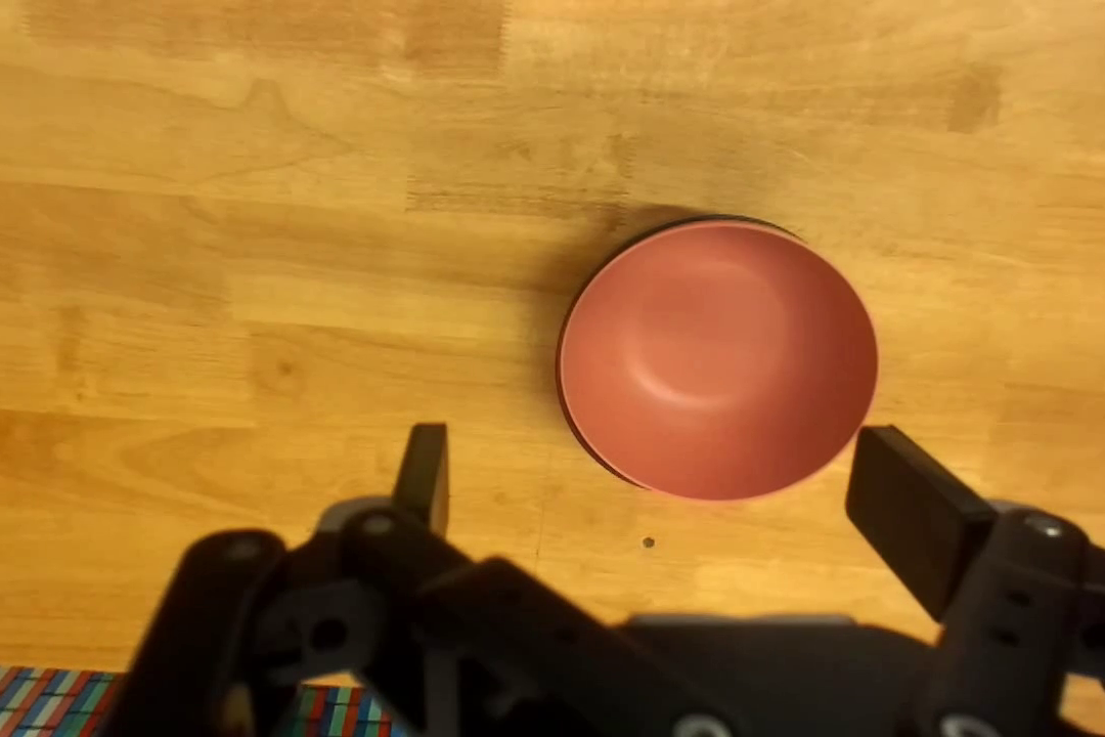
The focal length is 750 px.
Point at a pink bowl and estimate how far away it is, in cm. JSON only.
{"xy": [719, 359], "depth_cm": 50.5}
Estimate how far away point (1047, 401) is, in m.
0.519
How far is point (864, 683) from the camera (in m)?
0.086
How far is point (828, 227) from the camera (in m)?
0.475
